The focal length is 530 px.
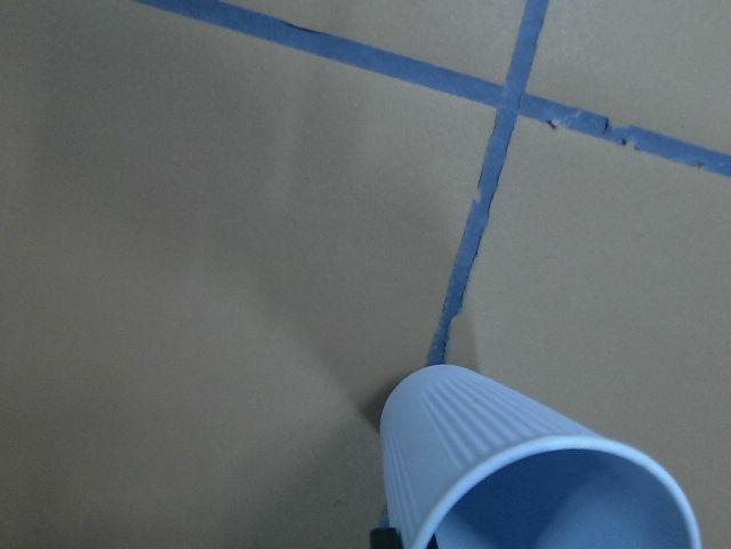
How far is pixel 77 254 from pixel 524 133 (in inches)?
8.00

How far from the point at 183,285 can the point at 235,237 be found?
3.1 cm

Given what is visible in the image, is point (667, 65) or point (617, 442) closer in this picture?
point (667, 65)

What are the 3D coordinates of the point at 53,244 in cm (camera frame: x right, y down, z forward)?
(-13.3, -1.4, 22.5)

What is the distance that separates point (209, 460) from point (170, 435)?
0.070 feet

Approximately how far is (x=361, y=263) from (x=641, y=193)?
5.37 inches

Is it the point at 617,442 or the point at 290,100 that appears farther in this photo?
the point at 617,442

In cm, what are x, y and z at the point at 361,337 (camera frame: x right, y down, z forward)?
(-0.2, 2.8, 24.6)

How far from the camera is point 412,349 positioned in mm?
250

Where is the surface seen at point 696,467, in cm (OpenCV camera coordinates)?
(17.2, 9.9, 27.6)

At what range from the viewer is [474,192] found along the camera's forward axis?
24.2 cm

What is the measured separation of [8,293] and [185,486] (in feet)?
0.379

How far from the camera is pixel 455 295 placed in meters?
0.248

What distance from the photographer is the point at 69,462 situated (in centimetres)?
24.0

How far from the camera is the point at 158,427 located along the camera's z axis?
24.2 cm

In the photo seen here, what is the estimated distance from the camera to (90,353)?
0.234 m

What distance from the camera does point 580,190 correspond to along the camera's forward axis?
0.810ft

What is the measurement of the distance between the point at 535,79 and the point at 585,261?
0.285ft

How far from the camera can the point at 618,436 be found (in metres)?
0.268

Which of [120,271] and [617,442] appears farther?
[617,442]

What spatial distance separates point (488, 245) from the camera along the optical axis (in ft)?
0.808
